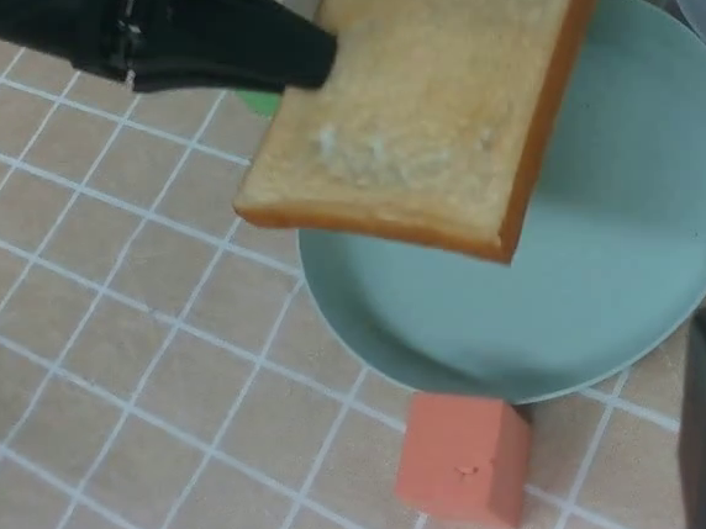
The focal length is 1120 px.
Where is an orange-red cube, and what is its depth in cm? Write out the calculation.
Position in the image: (468, 435)
Endpoints: (402, 450), (526, 466)
Size in the image = sqrt((526 - 402)^2 + (466 - 450)^2) = 125 px
Real size: about 4.4 cm
Distance from the camera = focal length * real size / size in the image = 1120 * 4.4 / 125 = 39.4 cm
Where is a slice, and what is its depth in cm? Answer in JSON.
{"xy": [398, 158], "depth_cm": 38.2}
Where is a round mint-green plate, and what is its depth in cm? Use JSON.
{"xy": [463, 324], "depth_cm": 44.0}
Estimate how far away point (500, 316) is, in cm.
43.7
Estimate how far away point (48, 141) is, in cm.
58.4
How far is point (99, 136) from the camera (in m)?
0.571
